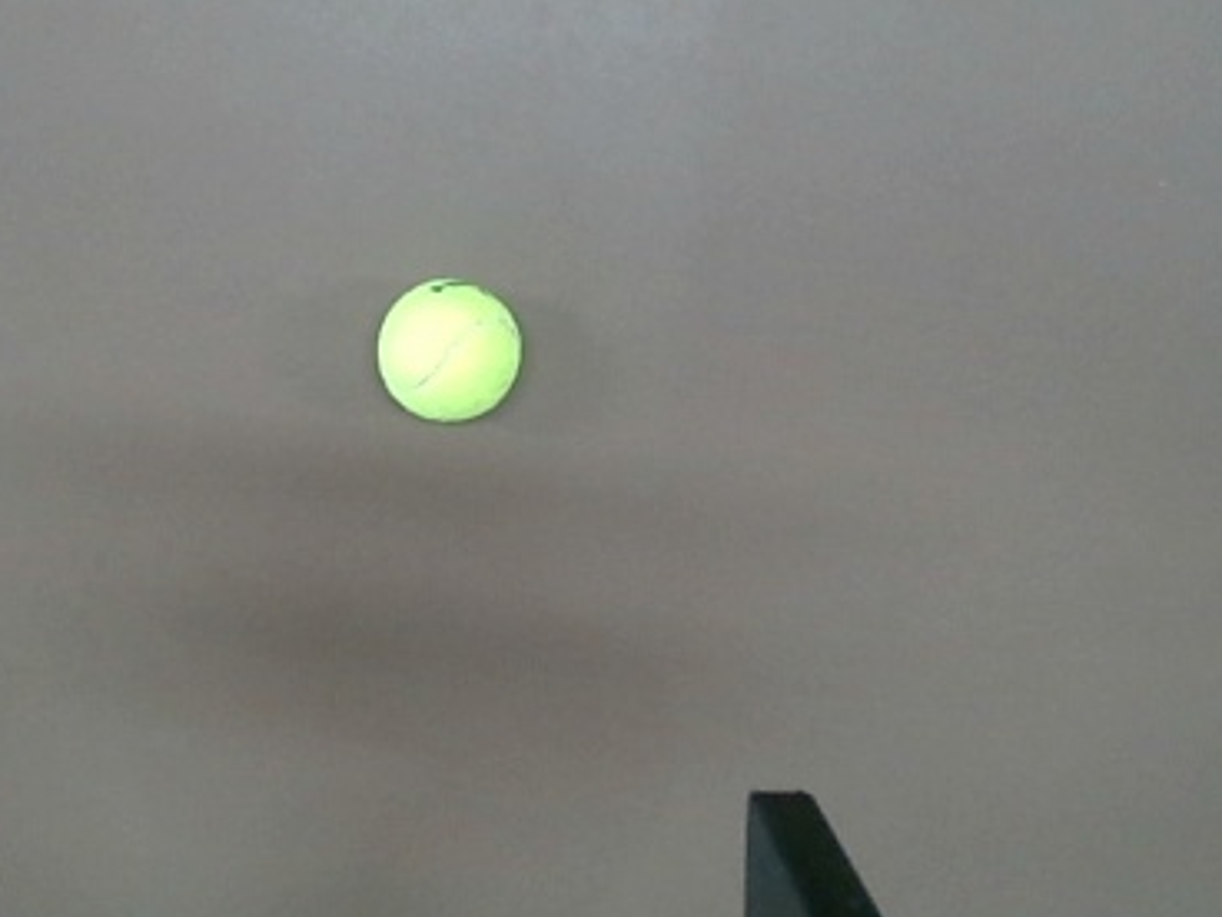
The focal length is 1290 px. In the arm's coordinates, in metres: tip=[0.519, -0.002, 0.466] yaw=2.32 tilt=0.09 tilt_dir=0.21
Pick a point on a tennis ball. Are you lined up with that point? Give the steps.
Tennis ball: at (453, 343)
Going straight down, the gripper lands at: (472, 306)
Offset right in the image ≈ -0.009 m
Offset up in the image ≈ -0.016 m
Image right, in the arm's axes = (cos(yaw), sin(yaw)) = (cos(2.32), sin(2.32)) = (-0.681, 0.732)
Image up, in the arm's axes = (-sin(yaw), cos(yaw)) = (-0.732, -0.681)
Move = offset right × image right + offset up × image up = -0.009 × (-0.681, 0.732) + (-0.016) × (-0.732, -0.681) = (0.018, 0.004) m
Target = tip + move = (0.519, -0.002) + (0.018, 0.004) = (0.537, 0.002) m
Length of the move = √(0.018² + 0.004²) = 0.018 m
Lined up (within 0.02 m)? 0.018 < 0.02, so yes
